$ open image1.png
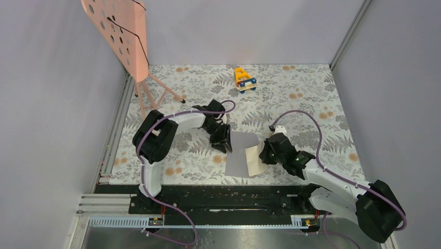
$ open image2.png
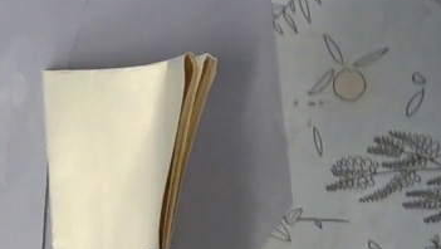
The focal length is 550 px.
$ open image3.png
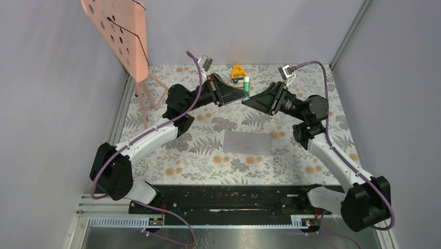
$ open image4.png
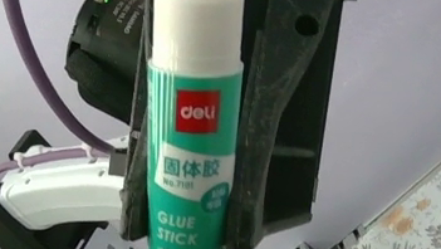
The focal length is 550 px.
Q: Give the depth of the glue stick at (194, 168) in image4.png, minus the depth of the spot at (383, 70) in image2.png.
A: -5 centimetres.
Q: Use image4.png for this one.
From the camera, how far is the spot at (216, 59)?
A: ~11 centimetres.
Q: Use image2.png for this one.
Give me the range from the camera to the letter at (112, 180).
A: ~17 centimetres.
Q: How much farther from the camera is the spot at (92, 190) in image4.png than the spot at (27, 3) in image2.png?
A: 20 centimetres.
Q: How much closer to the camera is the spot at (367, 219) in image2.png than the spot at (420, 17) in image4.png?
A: 61 centimetres.
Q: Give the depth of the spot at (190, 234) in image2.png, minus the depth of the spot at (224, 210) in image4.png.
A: 6 centimetres.
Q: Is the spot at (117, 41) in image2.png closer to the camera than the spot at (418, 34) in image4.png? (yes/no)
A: Yes.
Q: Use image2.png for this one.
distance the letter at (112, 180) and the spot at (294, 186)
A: ~6 centimetres.
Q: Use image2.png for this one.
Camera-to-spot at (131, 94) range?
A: ~16 centimetres.
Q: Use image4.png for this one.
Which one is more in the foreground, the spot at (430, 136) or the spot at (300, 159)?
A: The spot at (300, 159).
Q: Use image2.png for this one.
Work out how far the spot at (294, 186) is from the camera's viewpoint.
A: ~17 centimetres.
